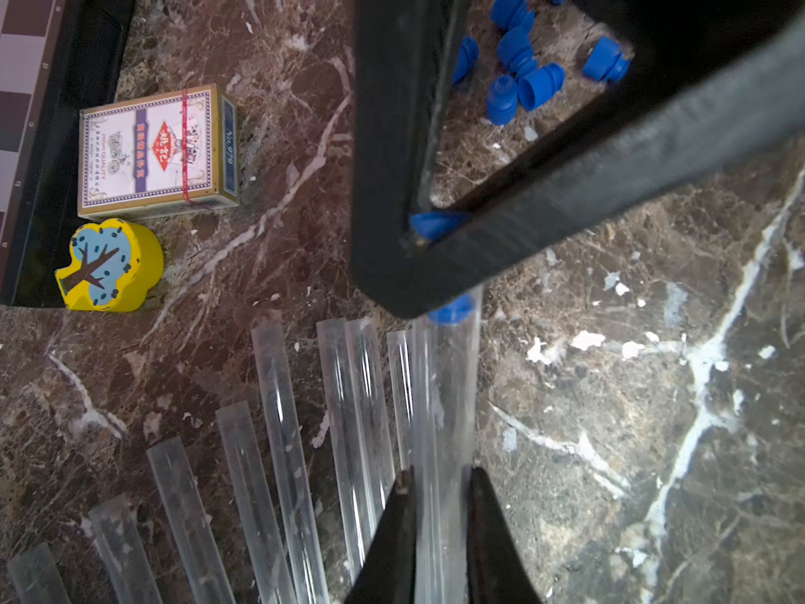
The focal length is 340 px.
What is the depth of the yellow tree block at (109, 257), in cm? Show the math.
Real span ≈ 4.9 cm
Edges: (107, 311), (111, 218)
Span in the image = √((111 - 107)² + (311 - 218)²) = 93 px
Depth = focal length × real span / span in the image = 340 × 4.9 / 93 = 17.9 cm
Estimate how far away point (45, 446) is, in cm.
20.3
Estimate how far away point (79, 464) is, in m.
0.199
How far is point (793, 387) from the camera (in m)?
0.151
